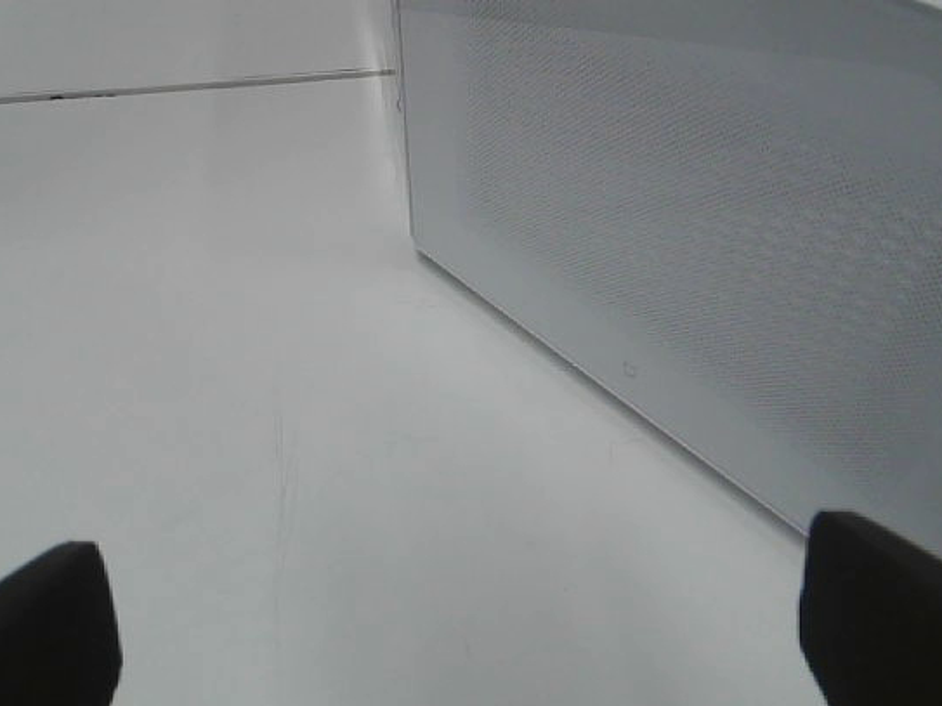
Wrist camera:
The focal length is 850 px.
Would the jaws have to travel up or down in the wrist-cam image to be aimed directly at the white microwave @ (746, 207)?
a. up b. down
a. up
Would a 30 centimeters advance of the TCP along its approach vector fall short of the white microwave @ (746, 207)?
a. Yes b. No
b. No
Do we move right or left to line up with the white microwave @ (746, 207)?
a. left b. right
b. right
